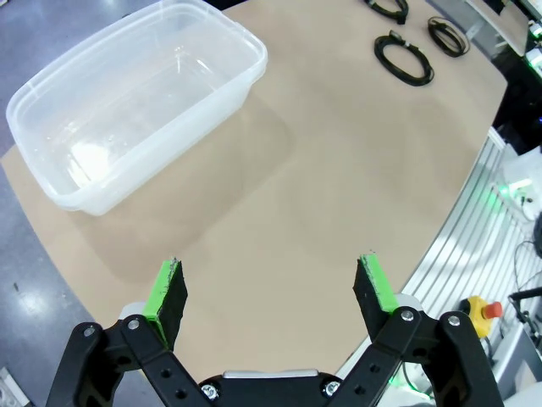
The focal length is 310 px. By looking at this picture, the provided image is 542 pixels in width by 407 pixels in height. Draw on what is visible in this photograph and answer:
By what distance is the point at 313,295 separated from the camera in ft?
1.337

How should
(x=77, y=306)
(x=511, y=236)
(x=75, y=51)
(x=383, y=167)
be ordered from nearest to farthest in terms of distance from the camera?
(x=75, y=51)
(x=383, y=167)
(x=511, y=236)
(x=77, y=306)

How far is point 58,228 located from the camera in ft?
1.177

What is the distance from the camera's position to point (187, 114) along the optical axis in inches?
12.77

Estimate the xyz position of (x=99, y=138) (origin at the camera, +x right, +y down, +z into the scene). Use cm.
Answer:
(-25.6, -10.4, 40.1)

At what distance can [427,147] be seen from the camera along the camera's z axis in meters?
0.537

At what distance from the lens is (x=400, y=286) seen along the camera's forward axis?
1.439ft

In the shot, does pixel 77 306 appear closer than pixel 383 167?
No

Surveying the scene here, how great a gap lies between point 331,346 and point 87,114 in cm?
50.1

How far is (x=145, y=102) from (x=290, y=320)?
388 mm

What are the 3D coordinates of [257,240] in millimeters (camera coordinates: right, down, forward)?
(-19, 43, 414)

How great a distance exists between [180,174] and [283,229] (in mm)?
164

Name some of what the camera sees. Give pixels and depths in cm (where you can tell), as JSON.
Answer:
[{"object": "clear plastic tub", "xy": [216, 25]}, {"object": "coils", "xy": [404, 59], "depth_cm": 60.8}]

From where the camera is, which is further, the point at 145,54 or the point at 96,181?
the point at 145,54

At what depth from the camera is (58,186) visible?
11.84 inches

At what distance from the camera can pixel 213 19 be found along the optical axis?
39.1 centimetres

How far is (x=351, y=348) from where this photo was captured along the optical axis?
39.5 centimetres

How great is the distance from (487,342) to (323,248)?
587 mm
